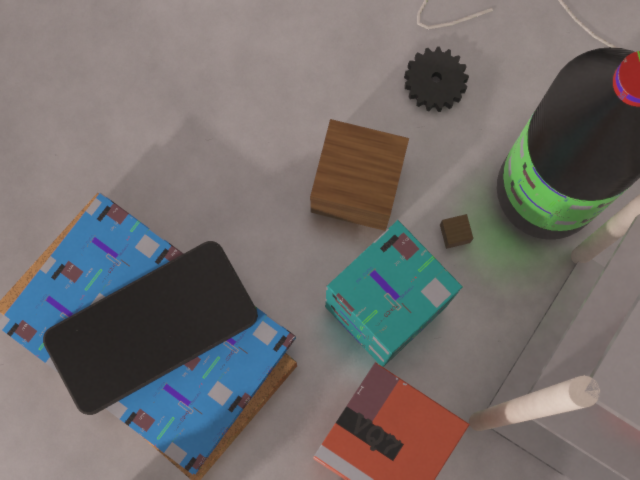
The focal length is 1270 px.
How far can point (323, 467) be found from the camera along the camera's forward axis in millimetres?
1022

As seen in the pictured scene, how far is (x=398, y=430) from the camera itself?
808mm

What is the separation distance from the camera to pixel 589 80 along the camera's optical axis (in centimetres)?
80.1

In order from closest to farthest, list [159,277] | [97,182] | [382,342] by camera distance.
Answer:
[382,342] < [159,277] < [97,182]

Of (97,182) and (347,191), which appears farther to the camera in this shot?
(97,182)

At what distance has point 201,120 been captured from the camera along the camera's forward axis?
3.519ft

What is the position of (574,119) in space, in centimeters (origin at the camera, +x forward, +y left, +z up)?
(81.1, -16.3, 7.7)

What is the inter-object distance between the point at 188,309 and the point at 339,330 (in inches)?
5.44

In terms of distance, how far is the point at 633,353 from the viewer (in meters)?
0.630

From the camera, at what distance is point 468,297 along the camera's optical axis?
1.047 meters

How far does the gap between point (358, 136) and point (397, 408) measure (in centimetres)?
27.2

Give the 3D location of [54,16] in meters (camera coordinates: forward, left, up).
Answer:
(1.088, 0.228, 0.192)

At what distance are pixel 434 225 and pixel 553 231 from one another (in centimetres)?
9.9

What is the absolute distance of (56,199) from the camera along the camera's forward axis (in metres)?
1.060

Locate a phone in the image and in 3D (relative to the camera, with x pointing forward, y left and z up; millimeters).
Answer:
(149, 327), at (968, 130, -67)

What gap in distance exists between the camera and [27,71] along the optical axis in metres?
1.079

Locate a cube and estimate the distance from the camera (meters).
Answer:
[358,174], 0.998 meters

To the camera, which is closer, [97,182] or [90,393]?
[90,393]

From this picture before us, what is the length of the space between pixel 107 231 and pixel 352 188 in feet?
0.638
